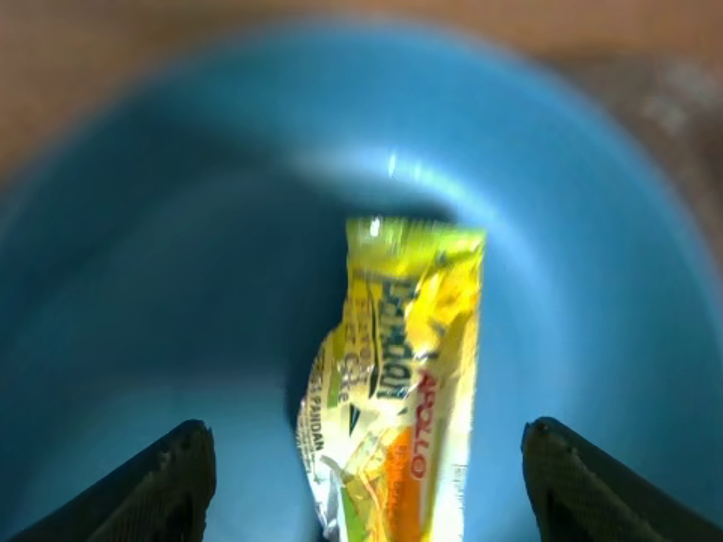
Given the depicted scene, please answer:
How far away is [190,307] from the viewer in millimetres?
150

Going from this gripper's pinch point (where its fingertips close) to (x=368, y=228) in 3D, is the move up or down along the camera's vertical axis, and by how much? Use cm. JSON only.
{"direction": "up", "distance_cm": 4.7}

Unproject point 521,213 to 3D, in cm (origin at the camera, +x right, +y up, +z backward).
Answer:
(5.2, 1.9, -15.8)

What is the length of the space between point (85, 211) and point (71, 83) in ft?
0.211

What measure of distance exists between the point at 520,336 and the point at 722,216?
0.399ft

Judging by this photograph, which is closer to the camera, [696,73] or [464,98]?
[464,98]

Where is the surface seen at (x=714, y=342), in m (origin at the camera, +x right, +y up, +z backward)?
(0.100, -0.020, -0.136)

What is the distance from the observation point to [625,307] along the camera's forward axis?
0.489 ft

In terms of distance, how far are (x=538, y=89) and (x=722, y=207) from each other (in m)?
0.133

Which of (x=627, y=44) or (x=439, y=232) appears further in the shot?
(x=627, y=44)

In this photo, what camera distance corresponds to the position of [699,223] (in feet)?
0.685

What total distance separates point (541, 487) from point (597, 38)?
0.211 metres

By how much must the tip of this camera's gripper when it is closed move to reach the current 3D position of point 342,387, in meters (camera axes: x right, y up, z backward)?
(-0.005, 0.001, -0.041)

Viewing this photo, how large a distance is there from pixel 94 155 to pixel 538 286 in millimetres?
137

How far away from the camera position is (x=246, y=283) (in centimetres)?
15.8

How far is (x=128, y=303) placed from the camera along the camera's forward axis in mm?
143

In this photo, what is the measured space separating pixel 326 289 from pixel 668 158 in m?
0.163

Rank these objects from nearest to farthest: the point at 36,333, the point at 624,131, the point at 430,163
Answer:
1. the point at 36,333
2. the point at 430,163
3. the point at 624,131

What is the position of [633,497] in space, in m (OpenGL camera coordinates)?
(0.036, -0.030, -0.064)

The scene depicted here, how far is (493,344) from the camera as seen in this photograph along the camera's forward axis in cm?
16.9

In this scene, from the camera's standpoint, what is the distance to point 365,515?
0.130m

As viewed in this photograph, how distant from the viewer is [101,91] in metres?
0.165

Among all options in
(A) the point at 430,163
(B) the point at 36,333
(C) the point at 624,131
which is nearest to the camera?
(B) the point at 36,333

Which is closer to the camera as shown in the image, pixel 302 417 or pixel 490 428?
pixel 302 417

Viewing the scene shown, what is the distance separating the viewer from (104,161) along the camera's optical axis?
0.401 feet

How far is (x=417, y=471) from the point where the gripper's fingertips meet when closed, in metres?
0.046

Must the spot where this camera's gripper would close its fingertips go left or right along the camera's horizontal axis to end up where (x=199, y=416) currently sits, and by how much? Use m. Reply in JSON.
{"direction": "left", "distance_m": 0.049}
